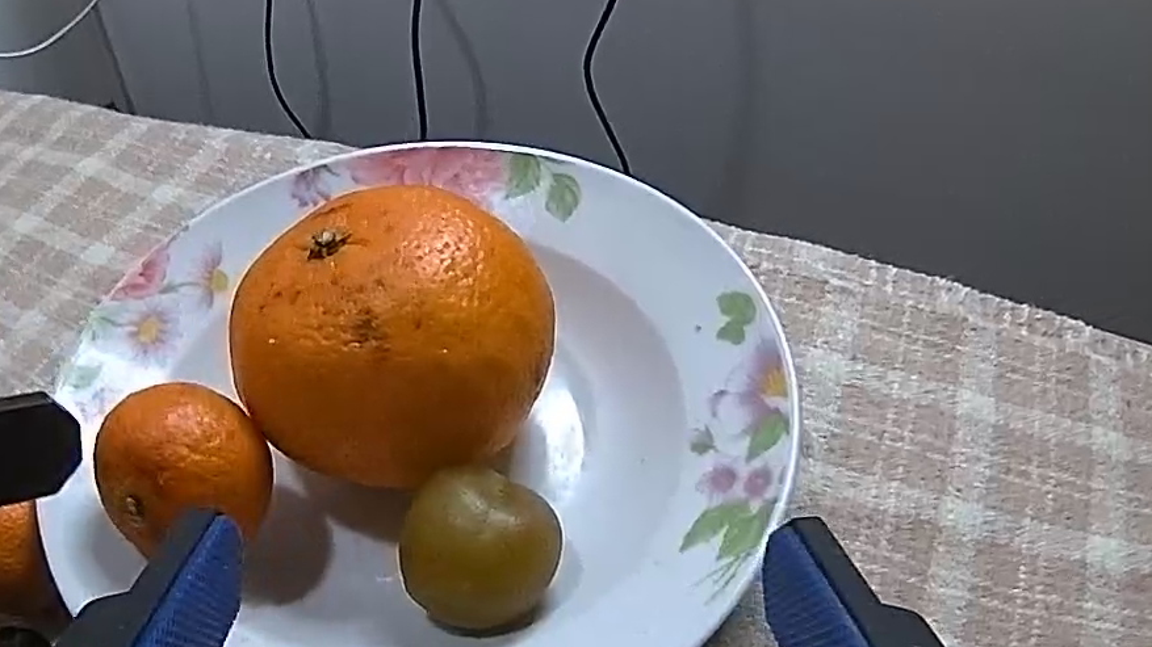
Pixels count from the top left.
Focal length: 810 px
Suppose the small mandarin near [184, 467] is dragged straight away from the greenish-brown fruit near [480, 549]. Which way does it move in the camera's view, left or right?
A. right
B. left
B.
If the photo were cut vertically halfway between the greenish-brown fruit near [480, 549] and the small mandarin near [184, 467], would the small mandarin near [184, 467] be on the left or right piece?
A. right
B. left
B.
